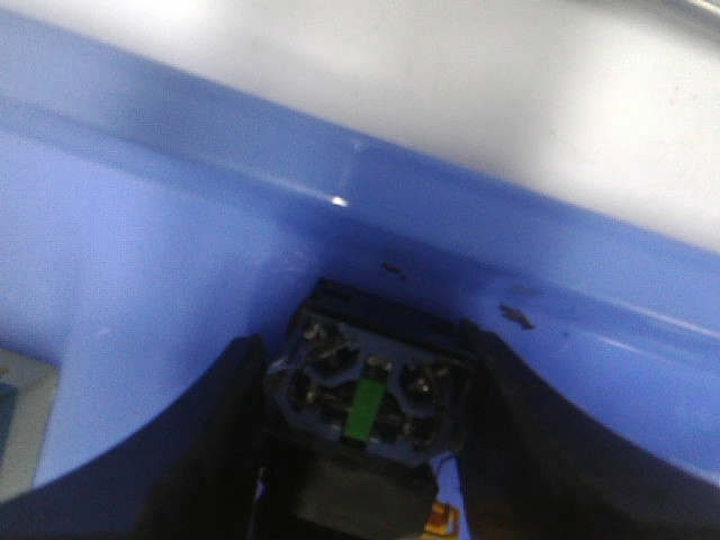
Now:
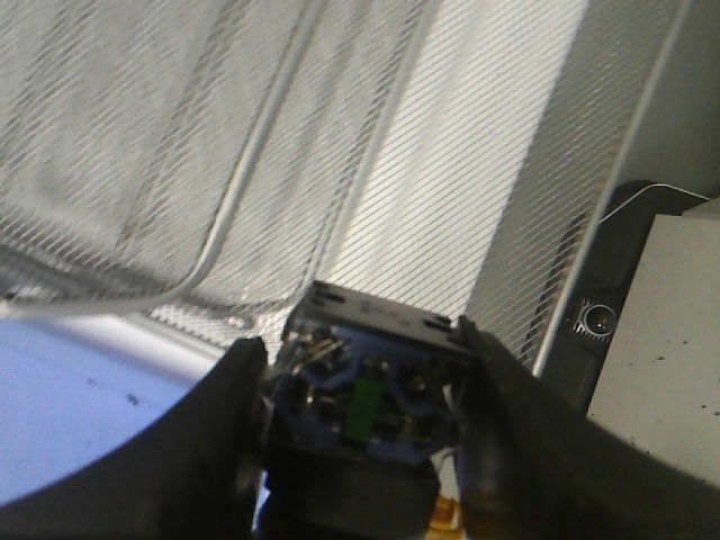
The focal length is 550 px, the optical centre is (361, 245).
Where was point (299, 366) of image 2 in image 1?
moved
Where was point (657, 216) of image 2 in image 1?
out of view
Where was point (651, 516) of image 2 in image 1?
on the gripper
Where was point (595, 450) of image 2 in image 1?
on the gripper
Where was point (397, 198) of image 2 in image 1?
out of view
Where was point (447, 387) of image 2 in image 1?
moved
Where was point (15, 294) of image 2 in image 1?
out of view
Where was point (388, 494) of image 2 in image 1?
moved
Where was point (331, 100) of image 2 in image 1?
out of view
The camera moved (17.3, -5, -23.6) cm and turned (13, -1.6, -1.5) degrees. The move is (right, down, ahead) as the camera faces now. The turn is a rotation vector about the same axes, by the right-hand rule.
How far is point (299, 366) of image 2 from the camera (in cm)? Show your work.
In image 1: it moved, so can't triangulate
Estimated depth ~ 10.3 cm
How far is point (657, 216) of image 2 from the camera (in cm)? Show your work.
In image 1: out of view, so can't triangulate
Estimated depth ~ 92.4 cm
